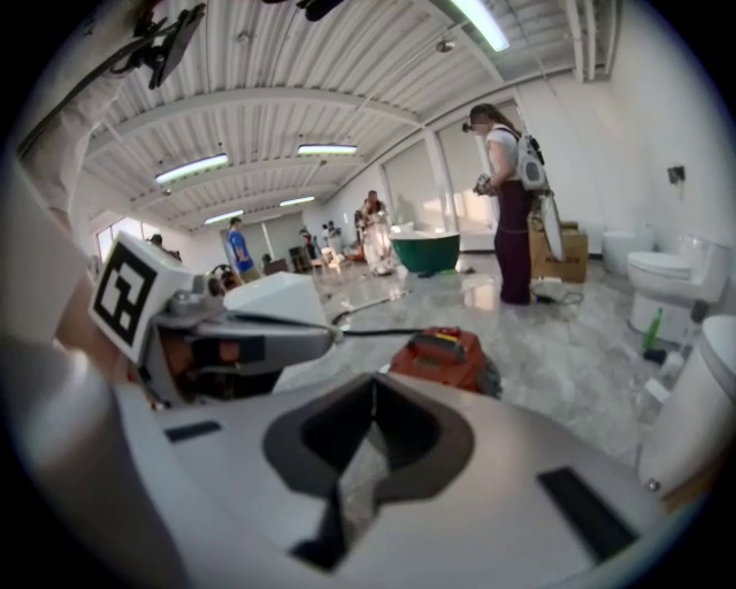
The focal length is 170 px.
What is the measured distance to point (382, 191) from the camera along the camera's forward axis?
13.698 ft

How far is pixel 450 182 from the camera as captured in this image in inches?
116.37

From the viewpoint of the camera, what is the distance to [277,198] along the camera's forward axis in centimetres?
478.4

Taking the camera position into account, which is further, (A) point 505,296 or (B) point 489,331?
(A) point 505,296

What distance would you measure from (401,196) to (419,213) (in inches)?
27.21

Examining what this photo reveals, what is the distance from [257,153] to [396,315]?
389.0 centimetres

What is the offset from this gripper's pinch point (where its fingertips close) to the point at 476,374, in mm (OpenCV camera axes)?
(229, 130, 210)

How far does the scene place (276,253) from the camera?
558.3cm

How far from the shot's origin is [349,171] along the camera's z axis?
15.054 feet

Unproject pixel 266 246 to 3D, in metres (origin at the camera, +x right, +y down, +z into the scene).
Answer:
(-3.781, -1.510, 5.474)

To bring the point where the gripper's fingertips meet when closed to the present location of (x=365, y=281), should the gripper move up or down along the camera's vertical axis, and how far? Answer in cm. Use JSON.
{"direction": "up", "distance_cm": 19.0}

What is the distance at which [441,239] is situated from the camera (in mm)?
2140

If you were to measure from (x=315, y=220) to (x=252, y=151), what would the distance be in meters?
3.492

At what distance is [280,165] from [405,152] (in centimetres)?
279.4

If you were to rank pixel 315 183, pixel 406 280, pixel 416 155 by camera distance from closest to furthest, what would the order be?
1. pixel 406 280
2. pixel 416 155
3. pixel 315 183

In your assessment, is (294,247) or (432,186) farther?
(294,247)

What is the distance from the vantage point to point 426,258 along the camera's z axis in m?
2.353

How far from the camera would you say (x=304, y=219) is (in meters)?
5.743

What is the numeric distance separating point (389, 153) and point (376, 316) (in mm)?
4074

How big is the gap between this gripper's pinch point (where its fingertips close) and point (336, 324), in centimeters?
156.2

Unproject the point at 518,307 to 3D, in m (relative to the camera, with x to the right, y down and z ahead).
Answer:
(1.124, 0.143, 1.106)

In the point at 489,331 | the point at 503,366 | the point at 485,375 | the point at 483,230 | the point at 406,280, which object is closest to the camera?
the point at 485,375

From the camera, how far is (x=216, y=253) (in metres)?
4.638

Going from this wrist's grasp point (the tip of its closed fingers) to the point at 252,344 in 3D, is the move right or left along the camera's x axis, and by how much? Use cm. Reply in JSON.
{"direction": "left", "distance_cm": 7.2}

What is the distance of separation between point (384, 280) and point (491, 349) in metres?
1.958

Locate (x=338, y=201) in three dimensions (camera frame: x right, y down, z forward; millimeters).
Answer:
(-1193, -3049, 5591)

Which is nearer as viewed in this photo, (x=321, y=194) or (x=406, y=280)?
(x=406, y=280)
